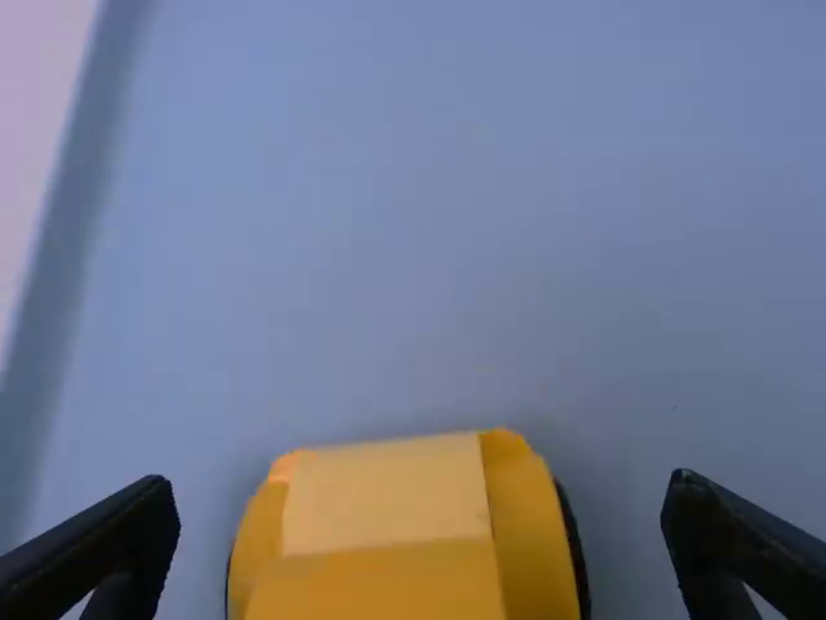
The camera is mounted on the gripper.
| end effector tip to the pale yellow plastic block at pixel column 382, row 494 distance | 1.4 cm |
